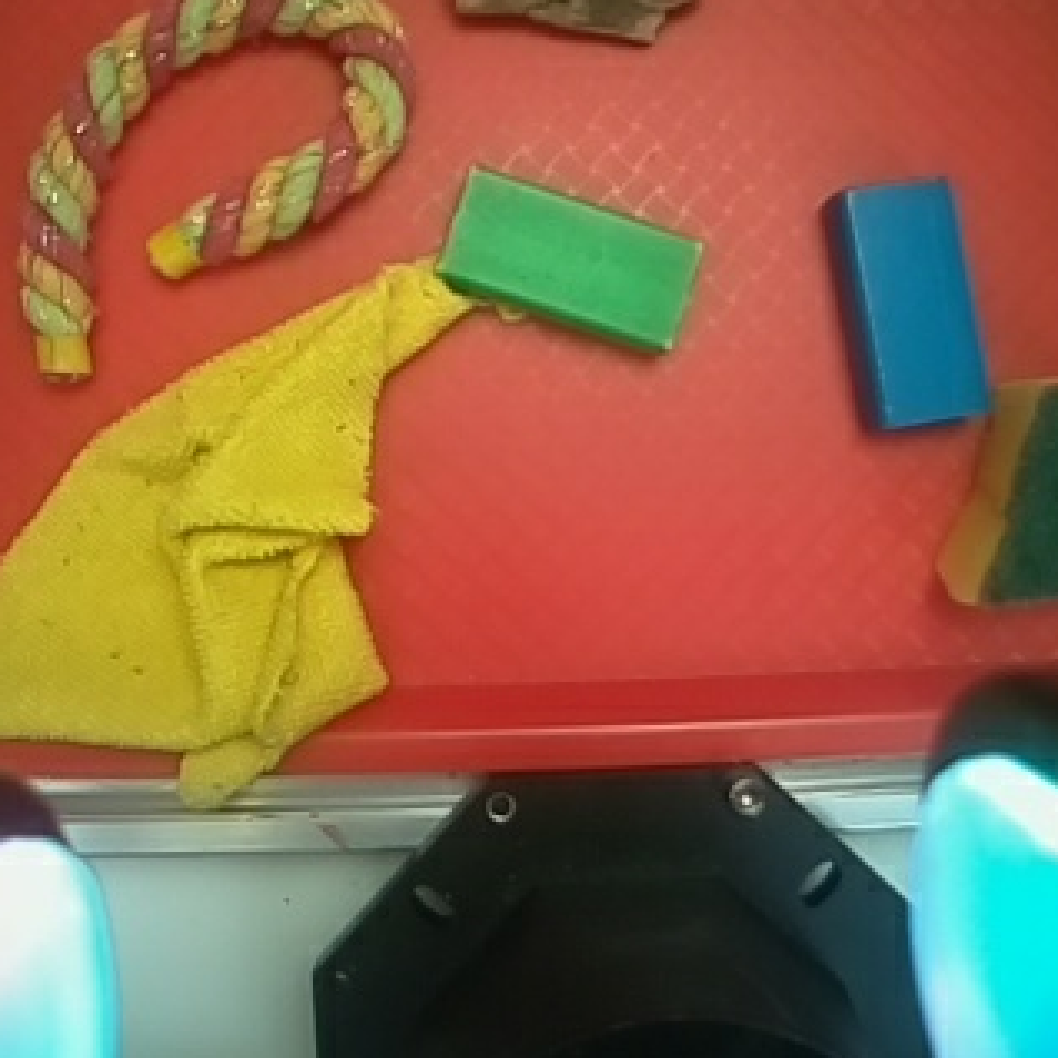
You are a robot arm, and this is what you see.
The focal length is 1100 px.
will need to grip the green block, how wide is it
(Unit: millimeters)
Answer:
28 millimetres
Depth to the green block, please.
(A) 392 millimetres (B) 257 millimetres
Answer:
(B) 257 millimetres
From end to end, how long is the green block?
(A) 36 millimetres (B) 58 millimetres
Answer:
(B) 58 millimetres
